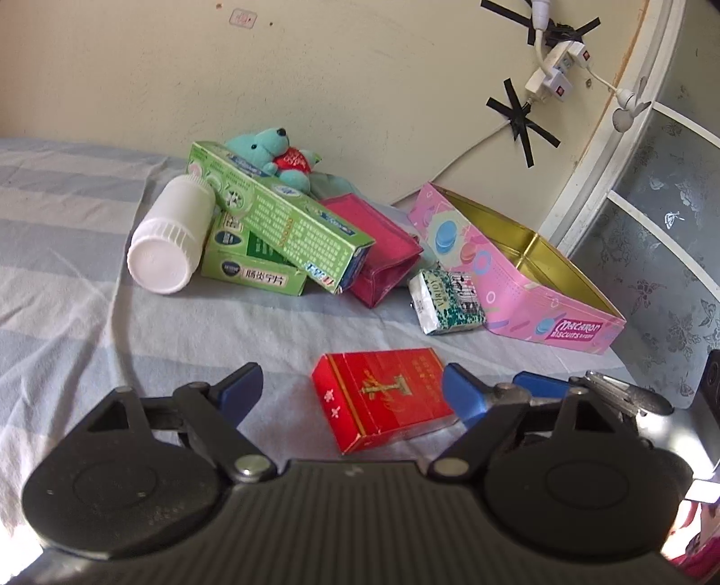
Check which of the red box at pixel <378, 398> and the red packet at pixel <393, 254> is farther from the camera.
The red packet
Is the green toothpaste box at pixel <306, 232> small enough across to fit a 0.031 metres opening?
No
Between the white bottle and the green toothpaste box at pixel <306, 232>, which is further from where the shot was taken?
The green toothpaste box
